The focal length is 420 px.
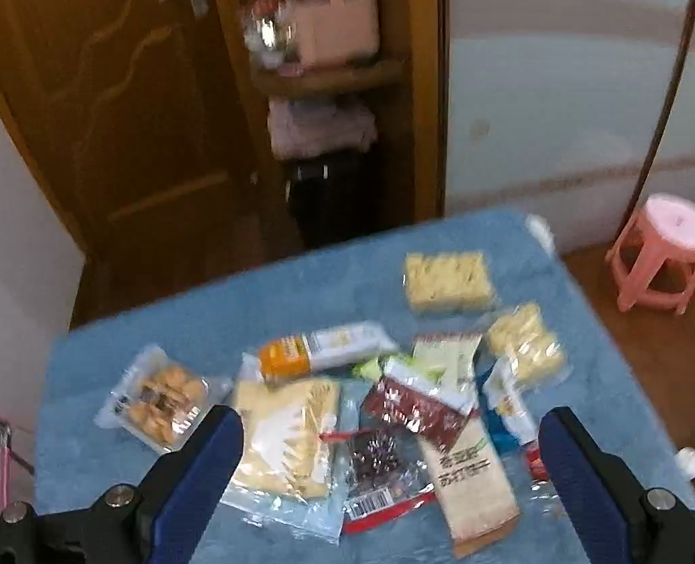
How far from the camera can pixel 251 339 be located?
425mm

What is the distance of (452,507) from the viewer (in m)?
0.28

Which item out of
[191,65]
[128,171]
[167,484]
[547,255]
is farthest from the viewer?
[128,171]

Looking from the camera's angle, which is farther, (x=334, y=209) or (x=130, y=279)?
(x=130, y=279)

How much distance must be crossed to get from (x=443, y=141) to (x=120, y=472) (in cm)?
81.1

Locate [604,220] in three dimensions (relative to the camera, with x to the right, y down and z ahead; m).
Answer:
(0.829, -0.210, 1.149)

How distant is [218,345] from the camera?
16.74 inches

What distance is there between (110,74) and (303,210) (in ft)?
2.62

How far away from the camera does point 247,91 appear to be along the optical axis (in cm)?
122.0

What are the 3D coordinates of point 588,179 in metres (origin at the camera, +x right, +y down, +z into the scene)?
(0.666, -0.296, 0.992)

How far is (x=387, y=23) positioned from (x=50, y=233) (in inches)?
53.41

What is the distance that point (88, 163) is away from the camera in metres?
1.24

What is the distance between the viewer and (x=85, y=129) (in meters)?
1.14

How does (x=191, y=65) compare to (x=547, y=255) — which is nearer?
(x=547, y=255)

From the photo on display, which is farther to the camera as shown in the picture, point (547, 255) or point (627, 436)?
point (547, 255)

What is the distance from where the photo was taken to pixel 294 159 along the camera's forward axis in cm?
108.3

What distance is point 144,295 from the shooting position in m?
1.43

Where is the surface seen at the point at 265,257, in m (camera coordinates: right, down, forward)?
(-0.292, -0.087, 1.451)

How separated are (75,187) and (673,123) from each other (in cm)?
202.0

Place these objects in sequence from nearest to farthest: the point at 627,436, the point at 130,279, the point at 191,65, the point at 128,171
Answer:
1. the point at 627,436
2. the point at 191,65
3. the point at 128,171
4. the point at 130,279

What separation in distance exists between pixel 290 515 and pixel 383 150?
0.94 metres

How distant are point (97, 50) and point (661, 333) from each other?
6.486ft

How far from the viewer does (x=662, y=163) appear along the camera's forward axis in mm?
982
